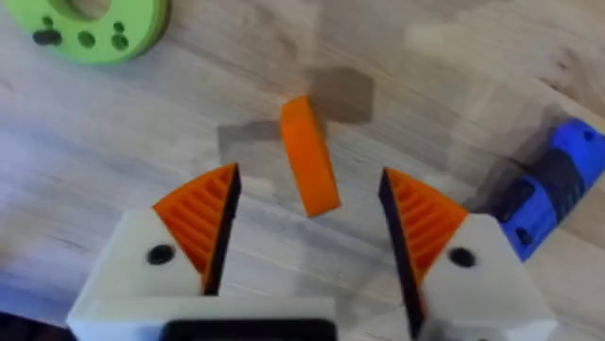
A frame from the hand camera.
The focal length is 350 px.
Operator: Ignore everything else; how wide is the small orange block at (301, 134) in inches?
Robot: 0.9 inches
